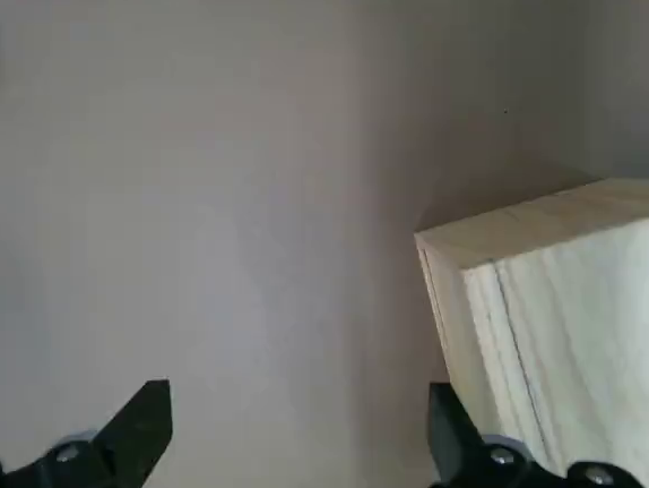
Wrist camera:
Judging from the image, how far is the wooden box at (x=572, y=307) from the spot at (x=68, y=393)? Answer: 63.9 centimetres
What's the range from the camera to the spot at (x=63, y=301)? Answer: 58.8 centimetres
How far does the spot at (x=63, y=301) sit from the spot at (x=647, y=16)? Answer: 82.1 centimetres
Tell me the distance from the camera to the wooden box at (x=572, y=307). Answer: 37.9 centimetres
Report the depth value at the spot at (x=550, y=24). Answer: 52.6 centimetres
